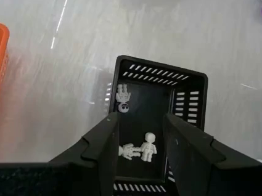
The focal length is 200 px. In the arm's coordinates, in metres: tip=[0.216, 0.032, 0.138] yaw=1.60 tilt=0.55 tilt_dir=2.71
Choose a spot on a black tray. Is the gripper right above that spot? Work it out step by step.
Black tray: at (187, 100)
Going straight down, the gripper lands at: (101, 117)
Gap right in the image: about 0.104 m
Gap up in the image: about 0.022 m
Image right, in the arm's axes = (cos(yaw), sin(yaw)) = (cos(1.60), sin(1.60)) = (-0.029, 1.000)
Image up, in the arm's axes = (-sin(yaw), cos(yaw)) = (-1.000, -0.029)
Move = gap right * image right + gap up * image up = 0.104 * (-0.029, 1.000) + 0.022 * (-1.000, -0.029) = (-0.025, 0.103) m
Goal = tip + move = (0.216, 0.032) + (-0.025, 0.103) = (0.191, 0.135) m
Length of the move = sqrt((-0.025)^2 + 0.103^2) = 0.106 m
Lined up (within 0.02 m)? 0.106 >= 0.02, so no
